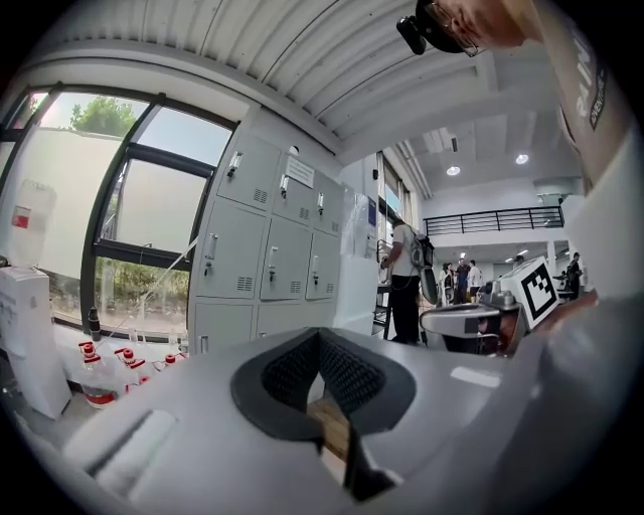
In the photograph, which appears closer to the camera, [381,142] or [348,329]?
[348,329]

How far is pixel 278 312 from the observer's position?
78.3 centimetres

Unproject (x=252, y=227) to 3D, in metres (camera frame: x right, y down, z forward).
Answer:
(-0.335, -0.140, 0.704)

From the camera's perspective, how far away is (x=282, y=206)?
82.5 cm

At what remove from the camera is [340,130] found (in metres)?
1.73

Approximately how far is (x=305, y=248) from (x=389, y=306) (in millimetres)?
1671

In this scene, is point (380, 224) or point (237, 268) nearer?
point (237, 268)

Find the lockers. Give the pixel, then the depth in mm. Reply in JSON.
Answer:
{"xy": [267, 241], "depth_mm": 756}

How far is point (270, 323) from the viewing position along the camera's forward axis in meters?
0.75

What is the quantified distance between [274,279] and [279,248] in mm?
164

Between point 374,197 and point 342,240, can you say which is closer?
point 342,240

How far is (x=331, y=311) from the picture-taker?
1.08 meters

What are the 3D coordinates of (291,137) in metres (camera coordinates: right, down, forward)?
(-0.328, -1.351, 1.449)

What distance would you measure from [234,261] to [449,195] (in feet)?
26.97

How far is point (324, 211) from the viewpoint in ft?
3.48

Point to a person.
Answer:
(408, 283)

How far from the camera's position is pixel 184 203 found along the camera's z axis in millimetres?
1046

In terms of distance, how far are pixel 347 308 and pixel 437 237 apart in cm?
694.9

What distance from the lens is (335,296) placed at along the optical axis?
3.638 feet
